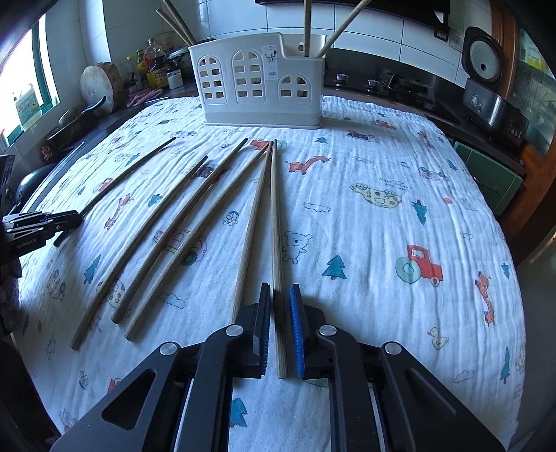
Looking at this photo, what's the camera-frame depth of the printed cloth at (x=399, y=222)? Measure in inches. about 6.3 inches
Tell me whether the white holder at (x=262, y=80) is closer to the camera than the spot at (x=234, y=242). no
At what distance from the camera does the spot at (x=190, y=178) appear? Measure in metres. about 0.207 metres
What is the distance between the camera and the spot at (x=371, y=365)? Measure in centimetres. about 6.4 centimetres
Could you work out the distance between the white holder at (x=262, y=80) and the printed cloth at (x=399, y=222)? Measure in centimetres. about 24.0 centimetres
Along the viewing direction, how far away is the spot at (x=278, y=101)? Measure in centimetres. about 25.0 centimetres
